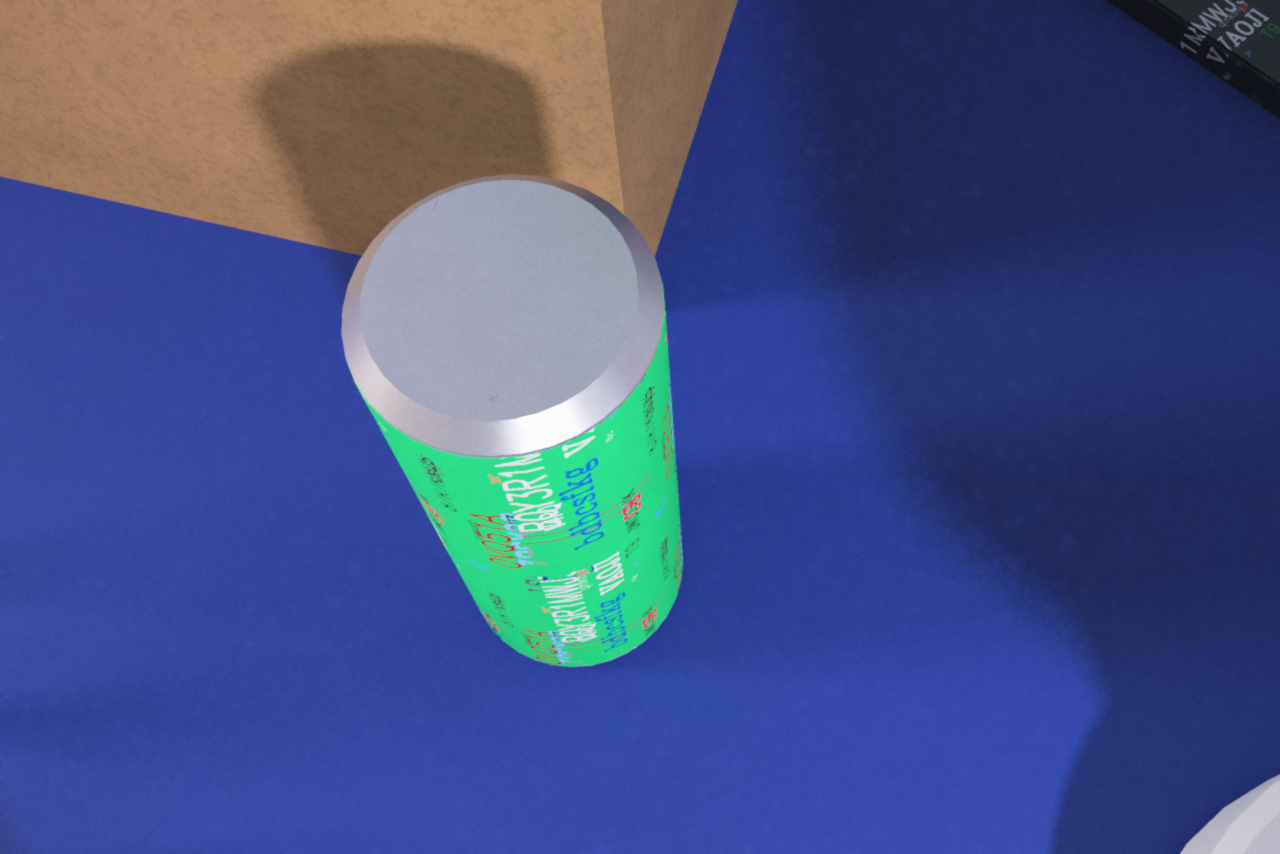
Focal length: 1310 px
The camera is separated from the can at (529, 406) by 201 millimetres.
Looking at point (393, 377) and point (1273, 602), the one further back is point (1273, 602).
When point (629, 317) and point (1142, 360) are compared by distance to the camera, the closer is point (629, 317).
The distance between the lens and point (564, 22) is 261 millimetres.
Relative to the camera, point (114, 104) sits at a depth of 338 millimetres.
The camera sees point (121, 695) at a depth of 323 millimetres.
